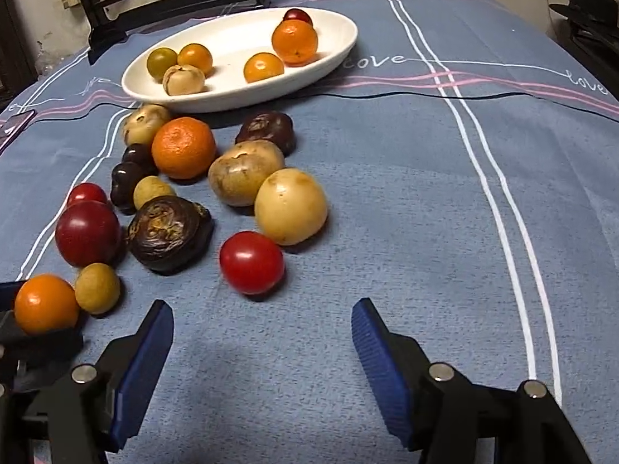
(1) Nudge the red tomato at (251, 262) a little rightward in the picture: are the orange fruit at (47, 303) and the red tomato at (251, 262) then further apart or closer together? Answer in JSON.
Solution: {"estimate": "further apart"}
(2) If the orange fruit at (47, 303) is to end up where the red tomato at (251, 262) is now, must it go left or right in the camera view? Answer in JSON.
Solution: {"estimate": "right"}
